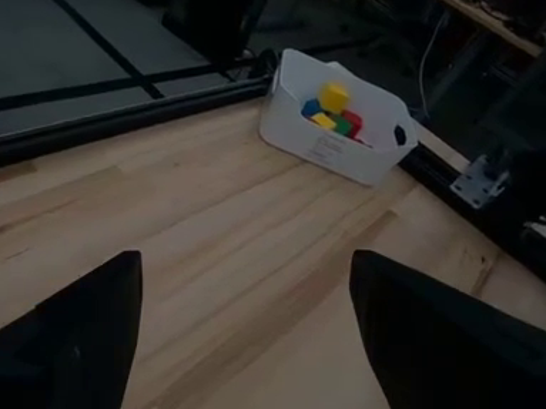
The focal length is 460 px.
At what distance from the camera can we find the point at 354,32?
3616 millimetres

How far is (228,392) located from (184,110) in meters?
0.35

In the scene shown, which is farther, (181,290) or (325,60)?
(325,60)

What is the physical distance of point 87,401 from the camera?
6.9cm

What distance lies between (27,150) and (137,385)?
0.785 ft

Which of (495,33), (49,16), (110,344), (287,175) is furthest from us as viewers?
(495,33)

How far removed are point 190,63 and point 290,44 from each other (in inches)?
31.71

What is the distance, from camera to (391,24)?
353.3cm

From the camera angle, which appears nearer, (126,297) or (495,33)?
(126,297)

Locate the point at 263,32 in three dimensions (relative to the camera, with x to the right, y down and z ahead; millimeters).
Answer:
(-67, -1090, 2909)

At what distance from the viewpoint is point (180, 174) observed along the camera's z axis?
0.49 meters

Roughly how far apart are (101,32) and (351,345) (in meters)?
2.27

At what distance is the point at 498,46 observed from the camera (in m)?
2.87

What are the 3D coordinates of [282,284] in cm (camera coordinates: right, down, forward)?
(0.8, 7.7, 45.2)

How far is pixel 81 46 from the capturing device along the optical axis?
2079 mm

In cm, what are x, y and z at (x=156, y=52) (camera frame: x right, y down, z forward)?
(-61.0, -79.7, 233.5)

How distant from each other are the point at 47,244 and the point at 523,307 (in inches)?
21.94

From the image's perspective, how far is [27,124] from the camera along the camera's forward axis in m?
1.57

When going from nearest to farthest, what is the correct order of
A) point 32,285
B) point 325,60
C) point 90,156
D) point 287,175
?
1. point 32,285
2. point 90,156
3. point 287,175
4. point 325,60

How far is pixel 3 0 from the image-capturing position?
6.735ft

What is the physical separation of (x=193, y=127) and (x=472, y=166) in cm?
47.2

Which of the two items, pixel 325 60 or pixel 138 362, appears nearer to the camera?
pixel 138 362

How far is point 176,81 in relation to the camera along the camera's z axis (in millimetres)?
2222
